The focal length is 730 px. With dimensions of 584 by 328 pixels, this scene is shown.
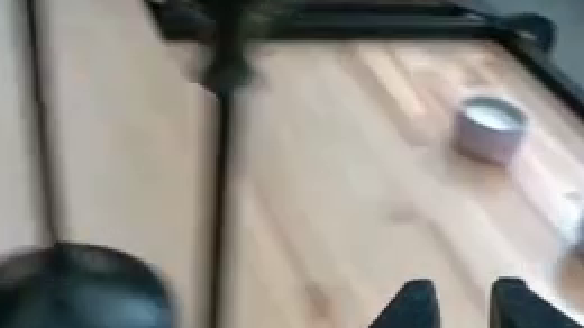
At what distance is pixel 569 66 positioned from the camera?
112.19 inches

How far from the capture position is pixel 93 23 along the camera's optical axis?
16.50 inches

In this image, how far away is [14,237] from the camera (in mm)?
274

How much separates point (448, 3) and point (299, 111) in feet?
1.063

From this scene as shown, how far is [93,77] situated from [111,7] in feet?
0.258

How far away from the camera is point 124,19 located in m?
0.429

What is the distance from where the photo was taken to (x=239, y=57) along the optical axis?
0.402 feet

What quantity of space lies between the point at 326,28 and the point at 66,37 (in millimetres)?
415

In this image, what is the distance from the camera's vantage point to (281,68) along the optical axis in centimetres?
71.9

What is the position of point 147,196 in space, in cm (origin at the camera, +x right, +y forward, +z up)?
(-5.6, 30.1, -1.3)

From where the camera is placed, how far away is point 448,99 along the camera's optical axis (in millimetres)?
711

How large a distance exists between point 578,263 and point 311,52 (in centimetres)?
35.6

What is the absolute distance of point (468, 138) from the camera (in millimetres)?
625

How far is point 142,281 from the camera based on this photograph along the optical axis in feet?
0.801

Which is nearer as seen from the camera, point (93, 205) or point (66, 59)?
point (93, 205)

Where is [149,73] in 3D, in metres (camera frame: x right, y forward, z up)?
(-0.069, 0.383, 0.045)

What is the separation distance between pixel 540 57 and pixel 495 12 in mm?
99

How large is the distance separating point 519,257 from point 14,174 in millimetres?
356

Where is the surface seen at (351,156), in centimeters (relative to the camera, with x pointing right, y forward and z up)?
(5.1, 60.7, 0.6)
